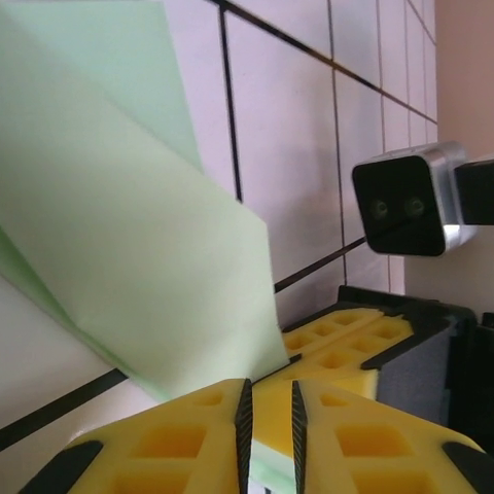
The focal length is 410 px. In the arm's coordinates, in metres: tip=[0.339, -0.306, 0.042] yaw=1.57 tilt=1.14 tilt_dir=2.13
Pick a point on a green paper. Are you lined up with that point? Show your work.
Green paper: at (116, 41)
Where the gripper would land if it went straight down: (177, 380)
Error right in the picture: about -0.019 m
Error up in the picture: about 0.083 m
Picture right, in the arm's axes = (cos(yaw), sin(yaw)) = (cos(1.57), sin(1.57)) = (0.001, 1.000)
Picture up, in the arm's axes = (-sin(yaw), cos(yaw)) = (-1.000, 0.001)
Move = error right * picture right + error up * picture up = -0.019 * (0.001, 1.000) + 0.083 * (-1.000, 0.001) = (-0.083, -0.019) m
New position = tip + move = (0.339, -0.306) + (-0.083, -0.019) = (0.256, -0.325) m
Length of the move = sqrt((-0.083)^2 + (-0.019)^2) = 0.085 m
Lined up (within 0.02 m)? 0.085 >= 0.02, so no
